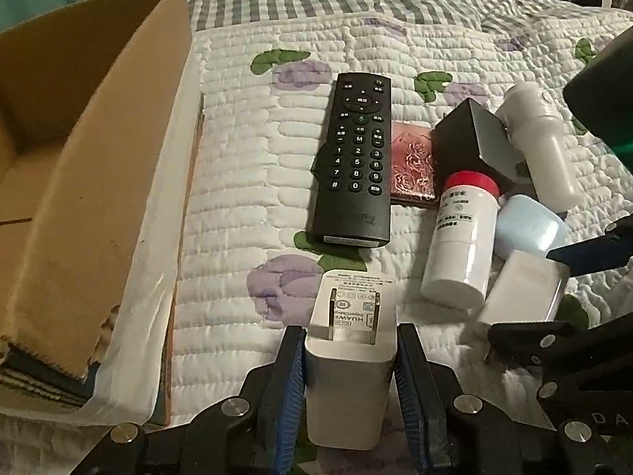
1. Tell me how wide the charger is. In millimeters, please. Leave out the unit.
24
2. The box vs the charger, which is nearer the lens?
charger
